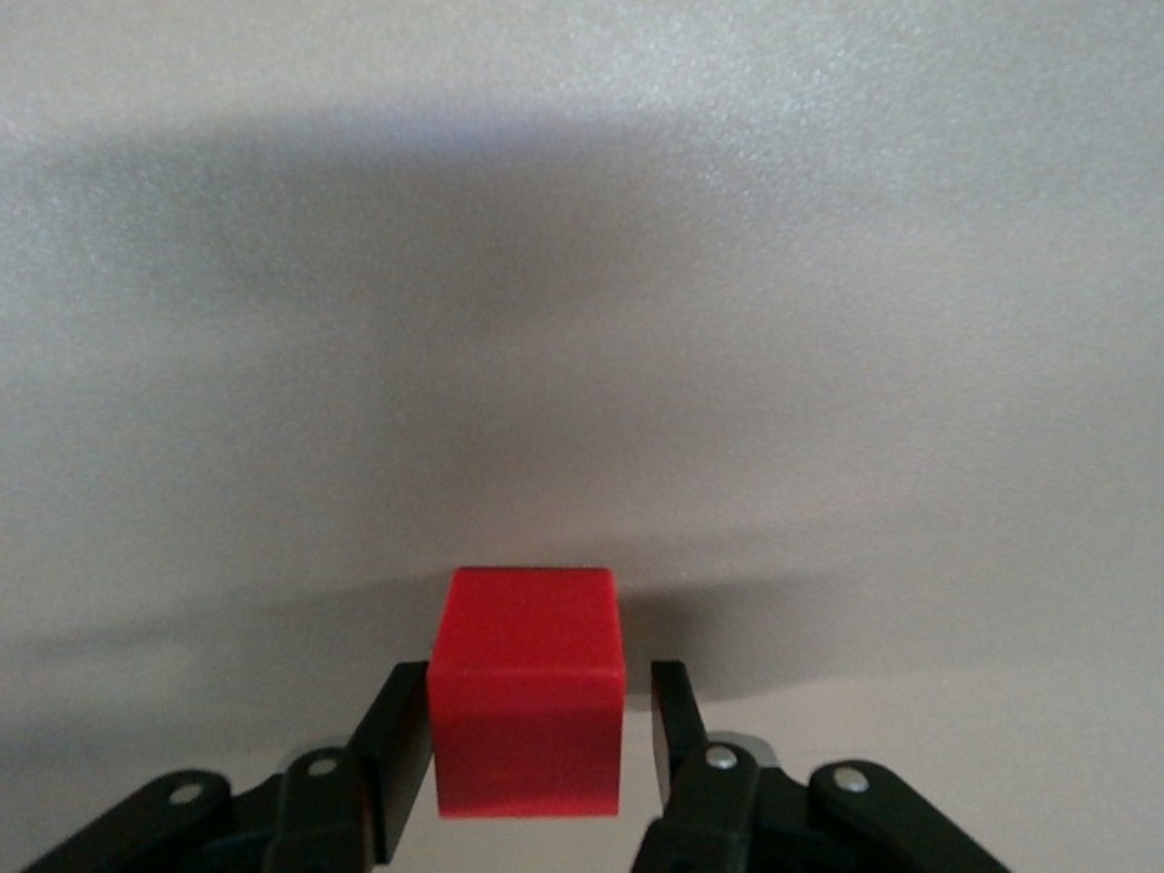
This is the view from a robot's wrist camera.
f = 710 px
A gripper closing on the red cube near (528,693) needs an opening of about 3.5 centimeters.
